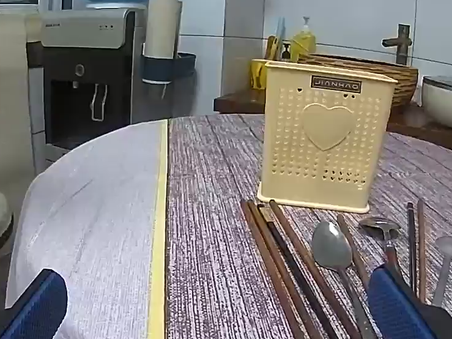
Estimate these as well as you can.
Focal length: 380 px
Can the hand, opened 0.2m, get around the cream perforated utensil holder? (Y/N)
Y
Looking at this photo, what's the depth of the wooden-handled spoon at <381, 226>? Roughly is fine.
~0.35m
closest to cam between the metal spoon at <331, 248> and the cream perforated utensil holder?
The metal spoon
